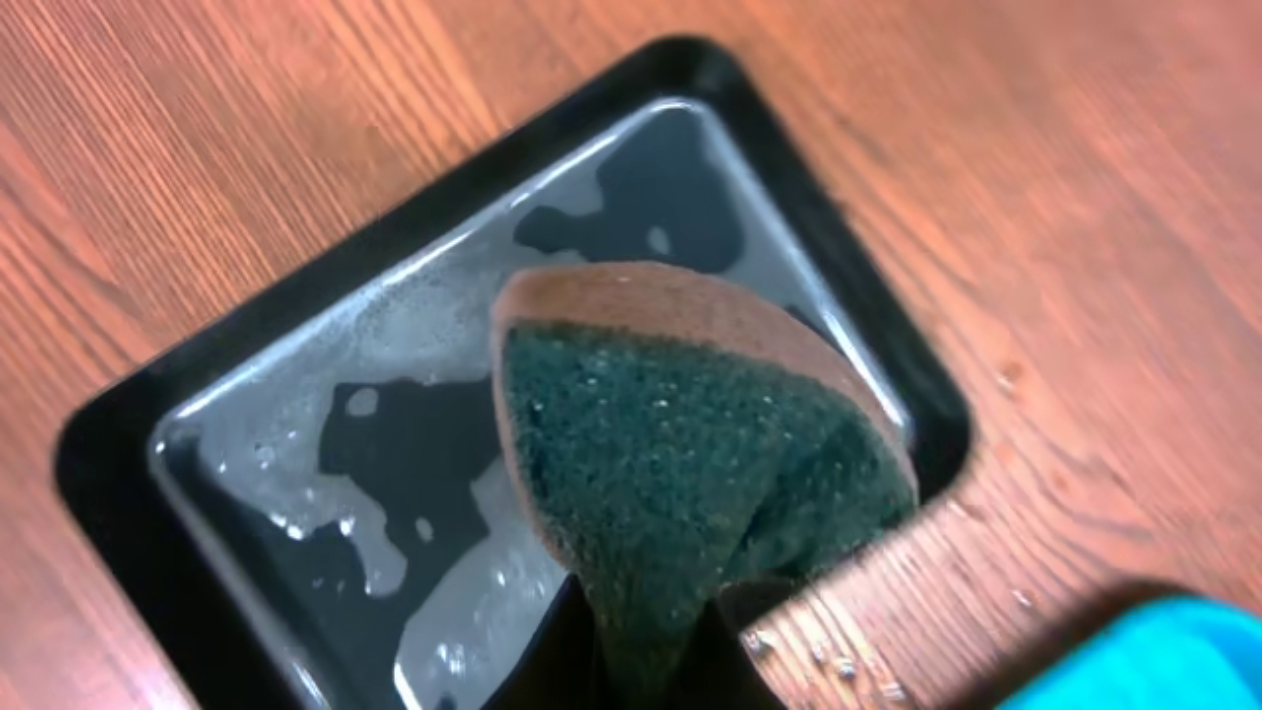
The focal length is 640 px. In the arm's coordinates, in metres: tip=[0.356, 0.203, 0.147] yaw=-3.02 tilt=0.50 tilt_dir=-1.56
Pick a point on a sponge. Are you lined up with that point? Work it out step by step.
Sponge: pixel (679, 444)
Going straight down, the gripper lands at: (607, 458)
Error right in the image ≈ 0.006 m
Error up in the image ≈ 0.022 m
Image right, in the arm's axes = (cos(yaw), sin(yaw)) = (cos(-3.02), sin(-3.02)) = (-0.993, -0.121)
Image up, in the arm's axes = (-sin(yaw), cos(yaw)) = (0.121, -0.993)
Move = error right × image right + error up × image up = 0.006 × (-0.993, -0.121) + 0.022 × (0.121, -0.993) = (-0.003, -0.023) m
Target = tip + move = (0.356, 0.203) + (-0.003, -0.023) = (0.353, 0.180) m
Distance to move = √((-0.003)² + (-0.023)²) = 0.023 m
Lined up (within 0.02 m)? 0.023 ≥ 0.02, so no
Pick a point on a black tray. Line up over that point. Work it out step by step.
Black tray: pixel (178, 426)
Going straight down, the gripper lands at: (607, 458)
Error right in the image ≈ -0.166 m
Error up in the image ≈ 0.012 m
Image right, in the arm's axes = (cos(yaw), sin(yaw)) = (cos(-3.02), sin(-3.02)) = (-0.993, -0.121)
Image up, in the arm's axes = (-sin(yaw), cos(yaw)) = (0.121, -0.993)
Move = error right × image right + error up × image up = -0.166 × (-0.993, -0.121) + 0.012 × (0.121, -0.993) = (0.166, 0.008) m
Target = tip + move = (0.356, 0.203) + (0.166, 0.008) = (0.522, 0.211) m
Distance to move = √(0.166² + 0.008²) = 0.166 m
Lined up to begin with (within 0.02 m)? 0.166 ≥ 0.02, so no
